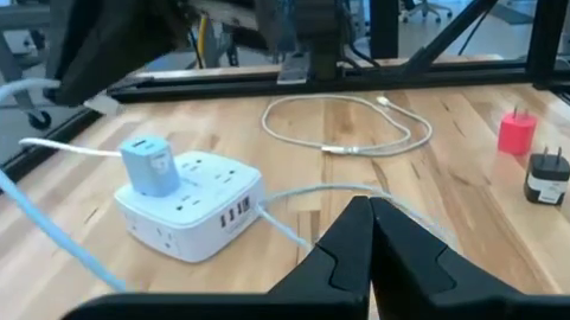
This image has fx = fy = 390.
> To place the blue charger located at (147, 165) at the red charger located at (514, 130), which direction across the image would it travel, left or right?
right
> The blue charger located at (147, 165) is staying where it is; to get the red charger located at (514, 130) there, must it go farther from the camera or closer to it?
closer
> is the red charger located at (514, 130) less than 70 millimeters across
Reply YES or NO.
YES.
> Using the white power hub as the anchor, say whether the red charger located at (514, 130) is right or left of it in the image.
right
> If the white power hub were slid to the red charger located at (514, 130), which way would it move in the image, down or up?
up
